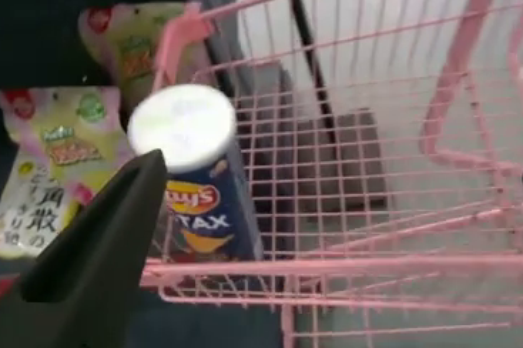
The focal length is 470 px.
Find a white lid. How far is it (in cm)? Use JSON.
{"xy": [184, 119], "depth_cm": 31.0}
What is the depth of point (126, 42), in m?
0.61
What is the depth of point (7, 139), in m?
0.81
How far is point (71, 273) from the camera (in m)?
0.09
